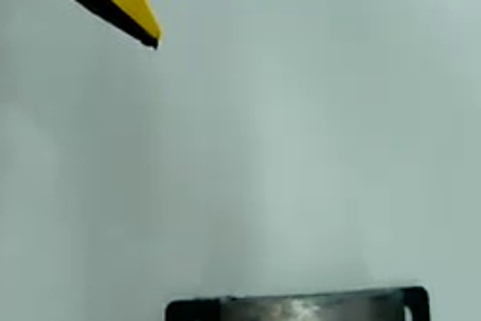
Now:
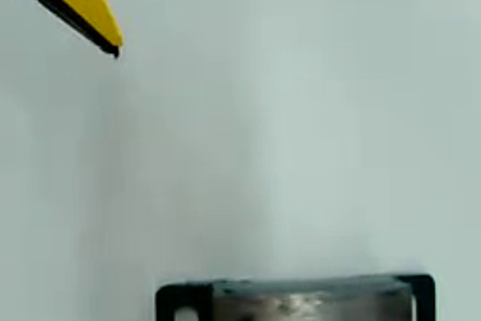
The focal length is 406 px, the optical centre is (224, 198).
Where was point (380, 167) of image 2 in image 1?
[374, 187]
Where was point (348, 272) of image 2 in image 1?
[346, 285]
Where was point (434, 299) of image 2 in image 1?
[428, 308]
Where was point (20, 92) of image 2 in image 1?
[38, 120]
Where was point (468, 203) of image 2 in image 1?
[459, 218]
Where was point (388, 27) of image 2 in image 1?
[379, 59]
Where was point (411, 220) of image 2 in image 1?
[404, 236]
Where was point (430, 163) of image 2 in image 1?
[421, 182]
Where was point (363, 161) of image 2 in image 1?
[357, 182]
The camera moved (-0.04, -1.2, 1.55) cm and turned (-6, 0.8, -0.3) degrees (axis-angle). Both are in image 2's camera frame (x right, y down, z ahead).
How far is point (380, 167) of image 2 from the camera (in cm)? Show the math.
In image 1: (374, 187)
Lens distortion: too large to triangulate
Depth by eye ≈ 19.8 cm
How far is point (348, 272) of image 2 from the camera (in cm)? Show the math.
In image 1: (346, 285)
Lens distortion: too large to triangulate
Depth by eye ≈ 19.0 cm
